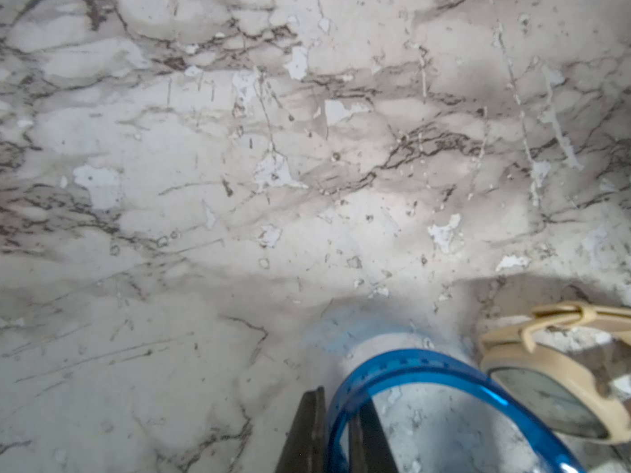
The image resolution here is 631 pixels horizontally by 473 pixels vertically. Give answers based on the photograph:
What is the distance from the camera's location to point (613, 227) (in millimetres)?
116

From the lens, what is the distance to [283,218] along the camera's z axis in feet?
0.360

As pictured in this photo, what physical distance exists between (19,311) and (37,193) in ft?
0.119

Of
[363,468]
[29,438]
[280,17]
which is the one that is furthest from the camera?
[280,17]

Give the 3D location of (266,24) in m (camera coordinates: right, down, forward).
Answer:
(-0.019, -0.078, 0.119)

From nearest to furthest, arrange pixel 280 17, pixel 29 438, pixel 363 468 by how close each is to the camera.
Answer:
pixel 363 468
pixel 29 438
pixel 280 17

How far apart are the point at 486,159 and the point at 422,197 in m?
0.031

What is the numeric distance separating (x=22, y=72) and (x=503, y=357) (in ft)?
0.610

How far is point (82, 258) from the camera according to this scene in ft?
0.343

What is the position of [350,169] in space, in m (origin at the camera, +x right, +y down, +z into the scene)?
(0.014, -0.024, 0.114)

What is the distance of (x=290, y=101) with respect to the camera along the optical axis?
0.116m

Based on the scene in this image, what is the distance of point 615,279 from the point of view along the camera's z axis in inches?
4.48

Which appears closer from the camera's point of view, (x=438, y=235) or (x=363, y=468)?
(x=363, y=468)

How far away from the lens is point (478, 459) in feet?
0.337

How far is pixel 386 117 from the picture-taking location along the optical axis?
0.384 feet

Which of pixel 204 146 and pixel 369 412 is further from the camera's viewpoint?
pixel 204 146

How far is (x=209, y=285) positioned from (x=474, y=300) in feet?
0.315

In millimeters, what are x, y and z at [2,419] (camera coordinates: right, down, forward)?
(-95, 52, 98)

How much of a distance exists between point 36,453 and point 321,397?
8.9cm

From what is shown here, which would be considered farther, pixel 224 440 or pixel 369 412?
pixel 224 440

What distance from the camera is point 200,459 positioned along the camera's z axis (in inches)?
3.89

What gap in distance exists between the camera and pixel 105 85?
112mm

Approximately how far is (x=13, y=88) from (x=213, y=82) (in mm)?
67
